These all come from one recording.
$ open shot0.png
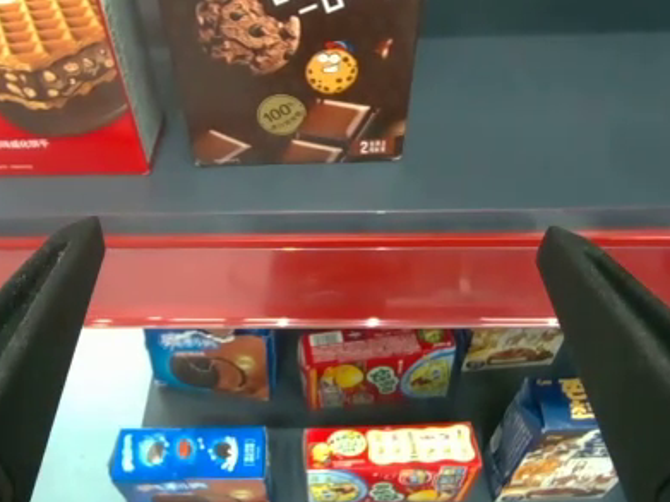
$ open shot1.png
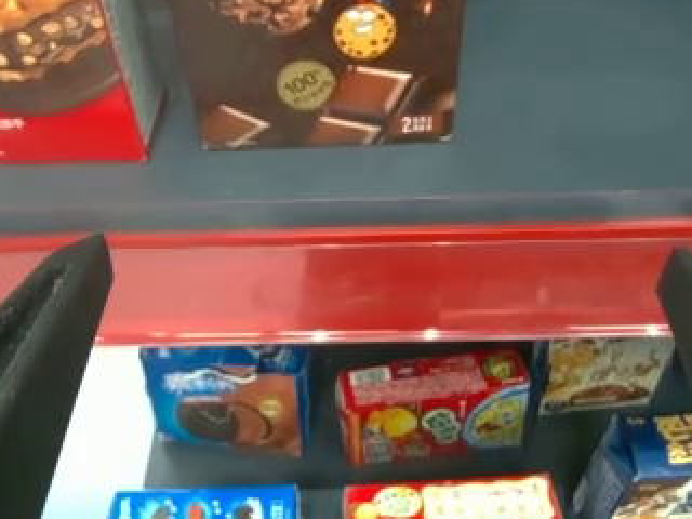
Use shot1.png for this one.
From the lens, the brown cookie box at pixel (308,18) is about twenty-one centimetres away.
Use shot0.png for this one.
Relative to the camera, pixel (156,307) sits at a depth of twenty-one centimetres.
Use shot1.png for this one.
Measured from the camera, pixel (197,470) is fifty-five centimetres away.
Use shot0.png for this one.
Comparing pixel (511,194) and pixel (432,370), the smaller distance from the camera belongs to pixel (511,194).
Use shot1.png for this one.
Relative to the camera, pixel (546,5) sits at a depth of thirty centimetres.
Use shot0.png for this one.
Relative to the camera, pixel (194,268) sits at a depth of twenty centimetres.
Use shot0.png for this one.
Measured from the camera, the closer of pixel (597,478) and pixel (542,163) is pixel (542,163).
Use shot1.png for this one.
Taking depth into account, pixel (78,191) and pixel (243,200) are five centimetres apart.
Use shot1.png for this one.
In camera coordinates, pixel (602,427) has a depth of fifty-seven centimetres.
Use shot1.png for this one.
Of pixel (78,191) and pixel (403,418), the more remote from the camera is pixel (403,418).
